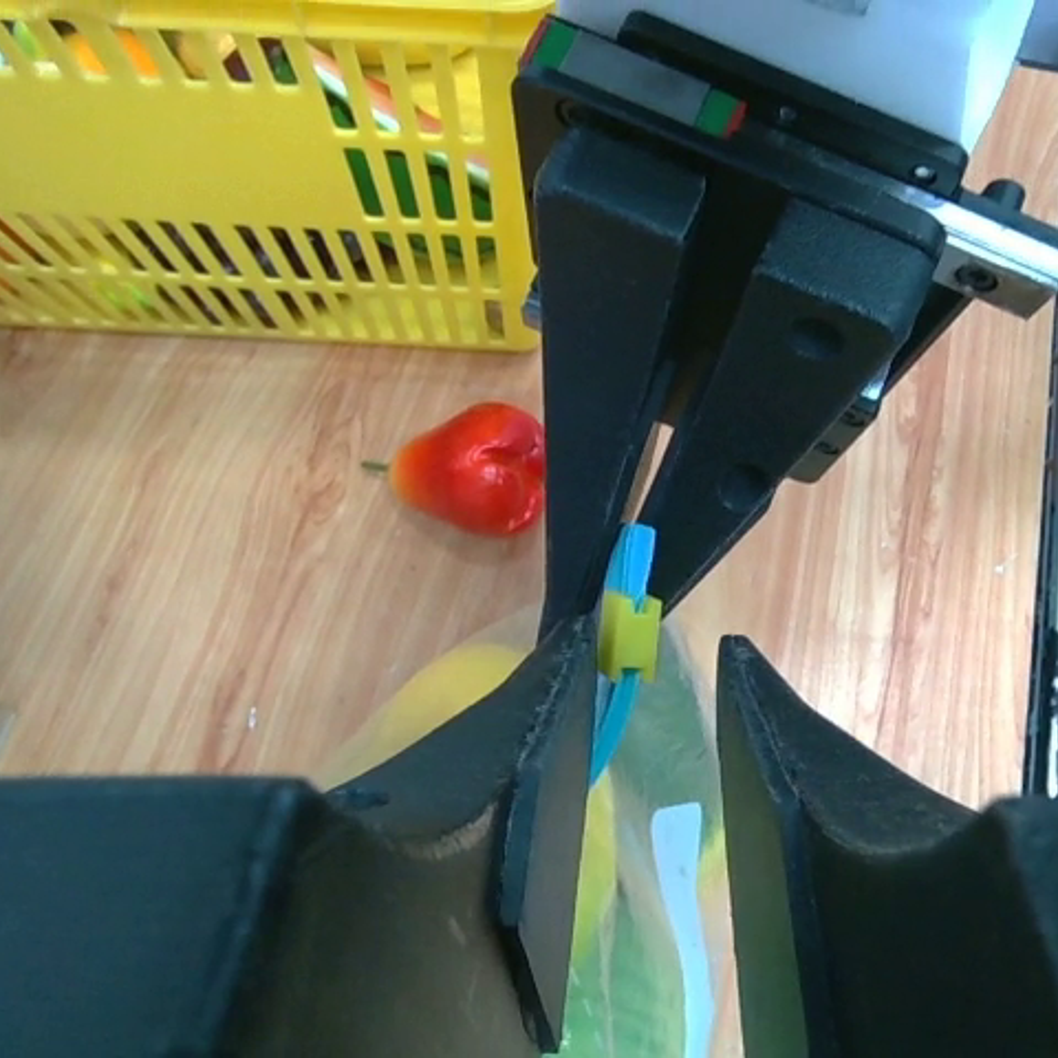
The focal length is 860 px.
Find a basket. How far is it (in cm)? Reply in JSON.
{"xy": [270, 166], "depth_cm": 32.7}
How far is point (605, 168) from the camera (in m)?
0.110
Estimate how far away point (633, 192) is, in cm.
10.9
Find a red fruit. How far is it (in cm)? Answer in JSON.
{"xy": [474, 472], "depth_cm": 38.4}
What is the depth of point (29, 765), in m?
0.382
